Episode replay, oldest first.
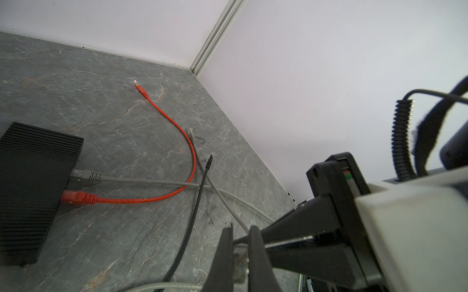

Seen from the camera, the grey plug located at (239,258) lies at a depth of 8 centimeters.
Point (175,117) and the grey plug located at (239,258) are 41 centimeters apart.
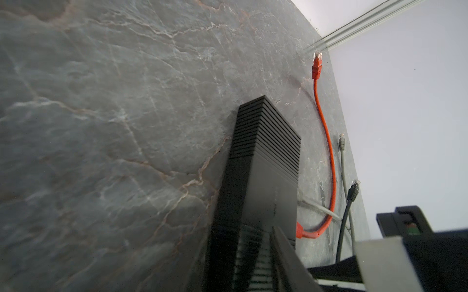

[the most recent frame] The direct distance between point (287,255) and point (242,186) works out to 4 centimeters.
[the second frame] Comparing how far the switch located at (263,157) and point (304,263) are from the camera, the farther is point (304,263).
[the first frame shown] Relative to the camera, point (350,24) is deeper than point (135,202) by 26 centimeters.
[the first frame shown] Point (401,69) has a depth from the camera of 48 centimeters.
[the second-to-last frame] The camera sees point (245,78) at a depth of 68 centimeters.
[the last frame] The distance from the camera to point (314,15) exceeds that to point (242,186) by 34 centimeters.
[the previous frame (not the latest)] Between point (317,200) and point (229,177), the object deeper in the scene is point (229,177).
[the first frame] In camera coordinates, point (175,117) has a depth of 44 centimeters.
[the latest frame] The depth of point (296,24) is 32 centimeters.
